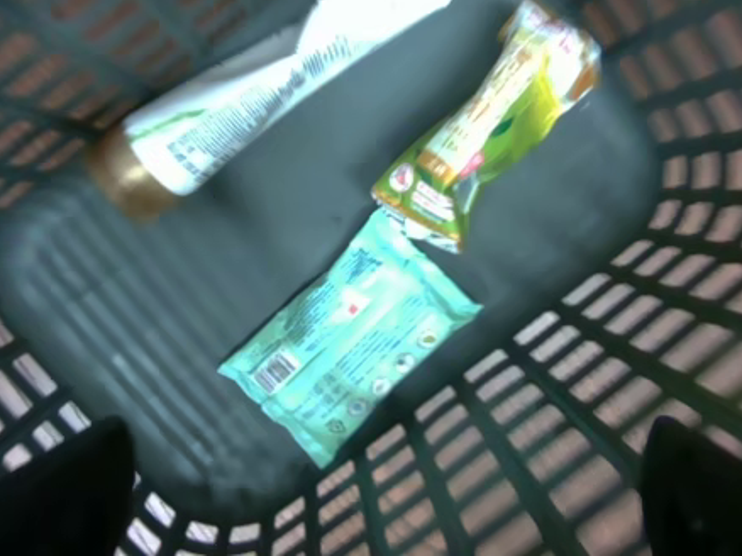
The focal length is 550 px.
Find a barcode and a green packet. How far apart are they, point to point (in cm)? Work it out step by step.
Barcode: pixel (280, 368), depth ≈ 32.3 cm
Green packet: pixel (363, 326), depth ≈ 31.9 cm
Gap in the image plane ≈ 5.5 cm
Depth gap = 32.3 - 31.9 = 0.4 cm
Total distance = √(gap in the image plane² + depth gap²) = √(5.5² + 0.4²) = 5.5 cm
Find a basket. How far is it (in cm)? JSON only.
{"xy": [686, 266], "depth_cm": 27.4}
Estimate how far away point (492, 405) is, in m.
0.285
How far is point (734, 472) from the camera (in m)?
0.070
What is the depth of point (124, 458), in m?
0.094
